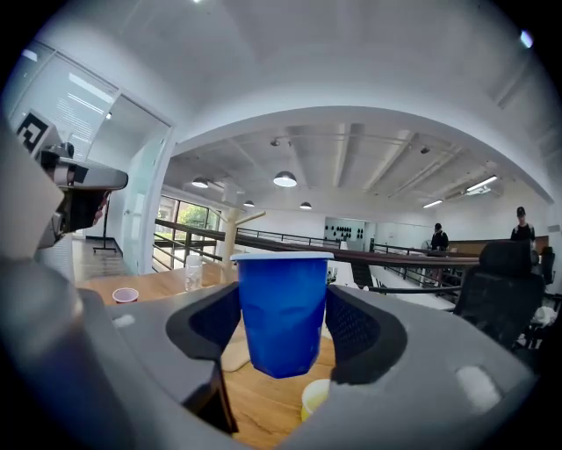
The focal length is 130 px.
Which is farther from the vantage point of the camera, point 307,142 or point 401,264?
point 307,142

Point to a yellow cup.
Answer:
(318, 400)

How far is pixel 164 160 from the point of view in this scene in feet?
4.446

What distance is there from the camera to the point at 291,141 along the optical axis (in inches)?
132.57

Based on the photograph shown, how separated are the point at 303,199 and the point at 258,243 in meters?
6.058

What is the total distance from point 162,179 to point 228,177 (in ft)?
14.100

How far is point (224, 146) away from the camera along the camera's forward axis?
3.512 metres

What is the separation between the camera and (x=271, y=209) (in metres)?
7.273

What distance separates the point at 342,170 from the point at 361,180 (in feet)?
4.217

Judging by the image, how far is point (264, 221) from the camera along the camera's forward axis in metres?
7.301

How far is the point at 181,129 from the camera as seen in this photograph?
4.777 feet

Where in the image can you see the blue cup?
(283,312)

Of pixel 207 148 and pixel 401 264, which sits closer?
pixel 401 264

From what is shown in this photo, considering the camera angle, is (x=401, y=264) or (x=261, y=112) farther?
(x=261, y=112)

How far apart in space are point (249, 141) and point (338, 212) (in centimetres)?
509.5

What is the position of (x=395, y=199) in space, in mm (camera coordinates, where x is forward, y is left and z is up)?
(5382, -5729, 1015)

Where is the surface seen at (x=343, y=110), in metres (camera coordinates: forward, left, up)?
(0.868, -0.528, 0.923)

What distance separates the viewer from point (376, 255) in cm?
72.6

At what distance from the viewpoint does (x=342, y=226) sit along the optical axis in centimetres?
705.3
